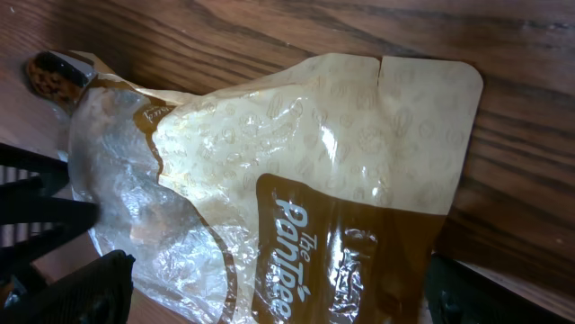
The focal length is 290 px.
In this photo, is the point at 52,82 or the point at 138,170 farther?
the point at 52,82

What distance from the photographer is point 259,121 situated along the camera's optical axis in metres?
0.103

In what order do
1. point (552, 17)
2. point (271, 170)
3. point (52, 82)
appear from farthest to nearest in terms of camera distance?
point (52, 82) > point (271, 170) > point (552, 17)

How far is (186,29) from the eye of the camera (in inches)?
5.44

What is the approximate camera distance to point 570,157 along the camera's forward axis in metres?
0.078

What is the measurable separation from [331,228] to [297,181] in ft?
0.064

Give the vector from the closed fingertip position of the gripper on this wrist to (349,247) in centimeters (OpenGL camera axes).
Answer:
(2.2, 0.6, -0.1)

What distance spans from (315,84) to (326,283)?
69mm

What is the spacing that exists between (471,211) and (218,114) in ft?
0.304

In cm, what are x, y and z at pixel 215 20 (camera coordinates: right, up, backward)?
(-3.1, 6.2, -12.8)

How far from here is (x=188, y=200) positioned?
0.426ft

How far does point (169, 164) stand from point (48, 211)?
0.066 m

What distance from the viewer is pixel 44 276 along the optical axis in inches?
14.35

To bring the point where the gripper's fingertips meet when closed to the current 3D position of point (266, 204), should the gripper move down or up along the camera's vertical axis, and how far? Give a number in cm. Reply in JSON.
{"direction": "up", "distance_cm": 1.8}

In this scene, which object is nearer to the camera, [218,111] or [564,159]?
[564,159]

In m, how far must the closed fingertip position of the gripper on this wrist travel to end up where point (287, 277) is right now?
0.021

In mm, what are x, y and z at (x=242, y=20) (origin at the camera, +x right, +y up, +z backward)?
(-18, 58, -121)

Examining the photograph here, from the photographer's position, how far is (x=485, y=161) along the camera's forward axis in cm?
8.8

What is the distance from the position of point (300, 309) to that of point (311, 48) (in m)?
0.099

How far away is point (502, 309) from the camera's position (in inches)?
2.52

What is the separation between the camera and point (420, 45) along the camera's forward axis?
9.0cm

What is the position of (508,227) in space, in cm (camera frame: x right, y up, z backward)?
(7.0, -2.1, -9.0)

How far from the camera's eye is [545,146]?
0.263ft

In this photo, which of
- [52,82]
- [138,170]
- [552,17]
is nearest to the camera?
[552,17]

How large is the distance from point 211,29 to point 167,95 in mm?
36

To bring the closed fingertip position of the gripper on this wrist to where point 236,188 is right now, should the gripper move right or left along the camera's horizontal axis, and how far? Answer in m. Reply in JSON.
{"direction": "left", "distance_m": 0.019}

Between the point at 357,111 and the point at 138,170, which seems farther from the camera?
the point at 138,170
